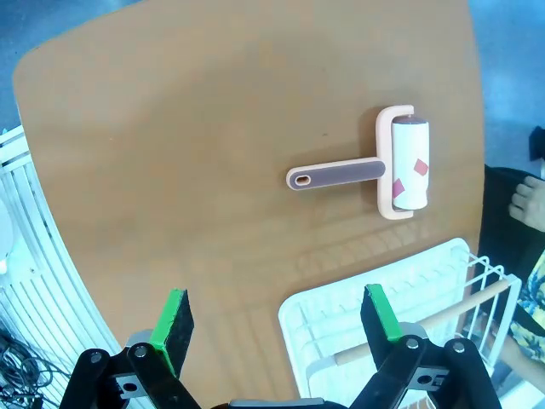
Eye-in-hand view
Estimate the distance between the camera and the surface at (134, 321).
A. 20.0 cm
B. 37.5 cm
B. 37.5 cm
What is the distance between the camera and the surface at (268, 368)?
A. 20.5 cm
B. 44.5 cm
B. 44.5 cm
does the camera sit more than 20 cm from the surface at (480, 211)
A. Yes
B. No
A. Yes
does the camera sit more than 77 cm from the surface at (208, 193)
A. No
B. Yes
A. No
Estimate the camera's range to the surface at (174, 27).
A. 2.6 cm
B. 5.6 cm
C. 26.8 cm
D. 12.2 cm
C. 26.8 cm
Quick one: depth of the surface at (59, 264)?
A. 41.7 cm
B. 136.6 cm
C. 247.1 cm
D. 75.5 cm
A. 41.7 cm
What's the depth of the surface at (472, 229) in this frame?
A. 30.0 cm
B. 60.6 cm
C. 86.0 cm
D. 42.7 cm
D. 42.7 cm
